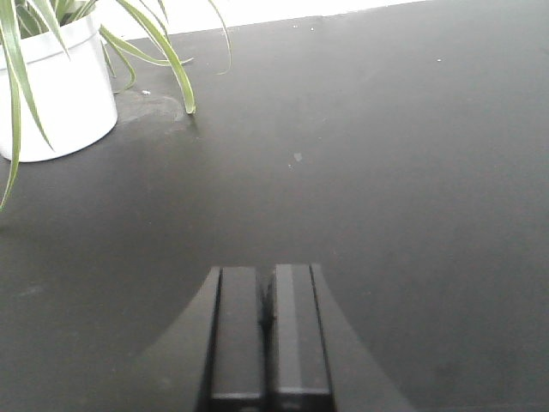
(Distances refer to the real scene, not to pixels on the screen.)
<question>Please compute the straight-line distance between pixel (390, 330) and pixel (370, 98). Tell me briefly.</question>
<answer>Straight-line distance, pixel (390, 330) to pixel (370, 98): 12.1 inches.</answer>
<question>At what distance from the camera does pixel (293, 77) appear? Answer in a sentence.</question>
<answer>The estimated depth of pixel (293, 77) from the camera is 22.4 inches.</answer>
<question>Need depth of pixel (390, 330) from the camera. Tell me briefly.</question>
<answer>Pixel (390, 330) is at a depth of 9.8 inches.</answer>
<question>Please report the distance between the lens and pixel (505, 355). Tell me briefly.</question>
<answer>Pixel (505, 355) appears at a camera distance of 9.0 inches.</answer>
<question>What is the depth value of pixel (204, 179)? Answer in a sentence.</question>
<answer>From where the picture was taken, pixel (204, 179) is about 15.8 inches away.</answer>
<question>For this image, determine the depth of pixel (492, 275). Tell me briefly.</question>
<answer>Looking through the camera, pixel (492, 275) is about 10.6 inches away.</answer>
